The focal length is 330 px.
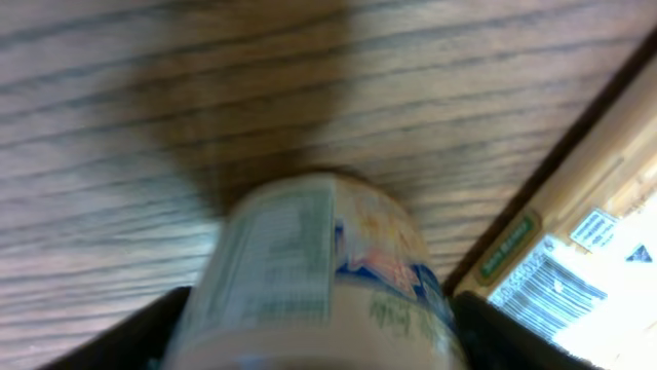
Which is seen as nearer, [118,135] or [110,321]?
[118,135]

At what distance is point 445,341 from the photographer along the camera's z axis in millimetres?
72

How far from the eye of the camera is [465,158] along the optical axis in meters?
0.111

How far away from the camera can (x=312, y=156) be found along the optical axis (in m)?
0.102

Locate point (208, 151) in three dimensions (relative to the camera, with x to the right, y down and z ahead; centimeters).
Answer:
(-3.4, -0.9, 9.6)

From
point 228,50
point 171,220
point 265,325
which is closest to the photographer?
point 265,325

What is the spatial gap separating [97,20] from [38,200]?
0.185ft

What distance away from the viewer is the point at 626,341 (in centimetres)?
10.7

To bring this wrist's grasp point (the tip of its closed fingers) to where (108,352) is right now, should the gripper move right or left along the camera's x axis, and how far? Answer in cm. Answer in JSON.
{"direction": "left", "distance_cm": 4.0}

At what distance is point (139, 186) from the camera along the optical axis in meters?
0.098

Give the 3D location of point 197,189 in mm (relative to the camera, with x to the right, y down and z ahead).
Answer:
(-39, 2, 102)

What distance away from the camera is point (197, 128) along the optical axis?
92mm

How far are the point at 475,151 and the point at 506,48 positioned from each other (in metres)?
0.032

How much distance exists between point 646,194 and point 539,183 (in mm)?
31

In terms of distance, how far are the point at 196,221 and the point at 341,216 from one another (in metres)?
0.050

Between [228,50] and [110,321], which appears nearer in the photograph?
[228,50]

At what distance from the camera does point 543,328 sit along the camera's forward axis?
0.113 m

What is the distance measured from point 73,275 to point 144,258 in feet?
0.081

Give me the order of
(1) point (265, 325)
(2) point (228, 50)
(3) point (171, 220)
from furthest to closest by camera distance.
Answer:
(3) point (171, 220)
(2) point (228, 50)
(1) point (265, 325)

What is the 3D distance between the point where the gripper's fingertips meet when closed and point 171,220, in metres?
0.055

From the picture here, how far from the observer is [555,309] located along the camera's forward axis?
109 millimetres

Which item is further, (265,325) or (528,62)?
(528,62)

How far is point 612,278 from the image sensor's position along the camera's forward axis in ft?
0.327

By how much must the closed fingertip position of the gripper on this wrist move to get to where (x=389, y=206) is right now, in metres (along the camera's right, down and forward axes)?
(0.021, -0.028, 0.014)

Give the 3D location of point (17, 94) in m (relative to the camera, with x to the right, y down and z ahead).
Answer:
(-0.075, -0.022, 0.080)

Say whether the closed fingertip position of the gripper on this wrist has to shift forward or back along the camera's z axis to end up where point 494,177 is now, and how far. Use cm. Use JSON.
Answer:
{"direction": "forward", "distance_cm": 2.2}

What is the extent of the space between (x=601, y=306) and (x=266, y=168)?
0.372 feet
